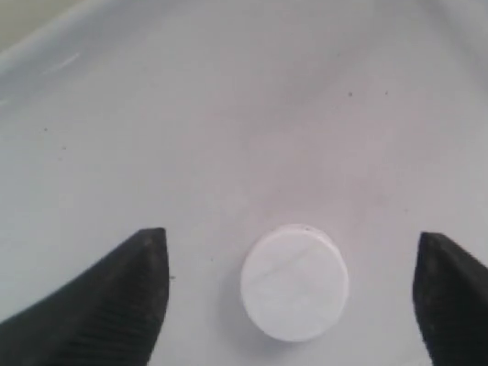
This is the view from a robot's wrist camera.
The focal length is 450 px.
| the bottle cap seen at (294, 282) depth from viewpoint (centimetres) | 16.1 |
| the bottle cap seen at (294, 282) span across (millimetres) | 39 |
